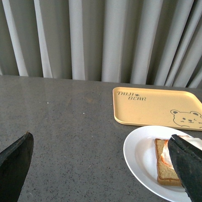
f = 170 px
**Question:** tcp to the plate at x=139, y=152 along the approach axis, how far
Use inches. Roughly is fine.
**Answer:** 8 in

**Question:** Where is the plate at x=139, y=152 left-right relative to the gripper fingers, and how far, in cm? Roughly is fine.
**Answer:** 12 cm right

